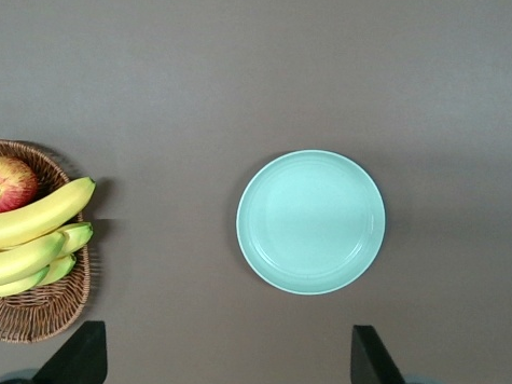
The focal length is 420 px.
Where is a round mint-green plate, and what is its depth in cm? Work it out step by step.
Pixel: (310, 223)
Opposite edges: (236, 222), (385, 222)
Apparent size = 385 - 236 = 149 px
Real size: about 20.0 cm
Distance = focal length * real size / apparent size = 420 * 20.0 / 149 = 56.4 cm
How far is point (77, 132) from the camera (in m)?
0.561
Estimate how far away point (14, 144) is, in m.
0.529
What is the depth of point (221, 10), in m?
0.540
